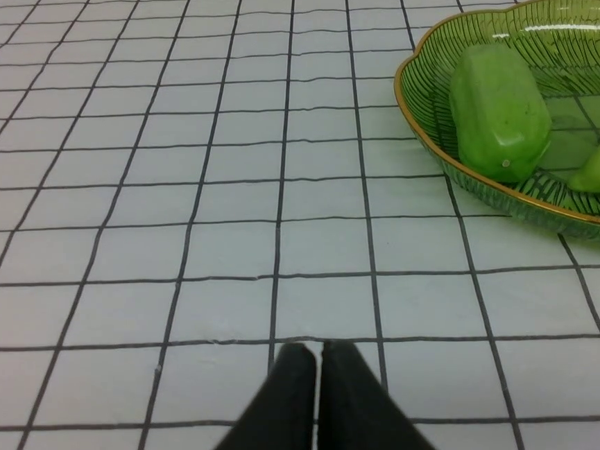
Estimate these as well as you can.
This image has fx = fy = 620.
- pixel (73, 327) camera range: 280 mm
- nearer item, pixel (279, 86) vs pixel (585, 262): pixel (585, 262)
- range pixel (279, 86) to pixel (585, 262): 236 mm
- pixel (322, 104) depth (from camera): 418 mm
